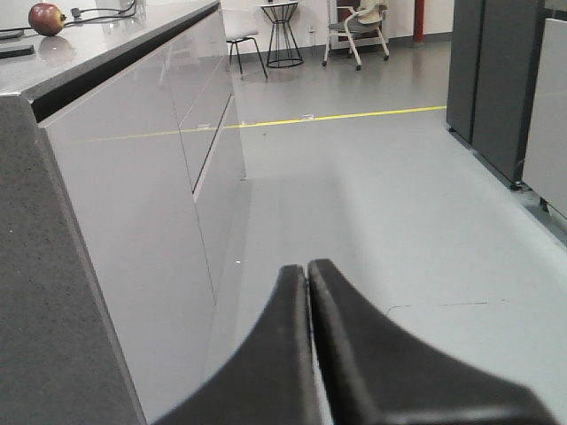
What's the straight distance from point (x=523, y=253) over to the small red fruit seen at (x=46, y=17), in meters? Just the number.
1.65
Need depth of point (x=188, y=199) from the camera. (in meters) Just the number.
1.12
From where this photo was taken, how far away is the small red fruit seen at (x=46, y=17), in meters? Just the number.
1.04
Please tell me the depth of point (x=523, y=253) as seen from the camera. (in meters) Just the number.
1.57
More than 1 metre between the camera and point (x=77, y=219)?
no
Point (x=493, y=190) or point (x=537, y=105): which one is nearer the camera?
point (x=537, y=105)
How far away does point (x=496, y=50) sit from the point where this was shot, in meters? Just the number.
2.07
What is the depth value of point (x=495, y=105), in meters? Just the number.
2.11
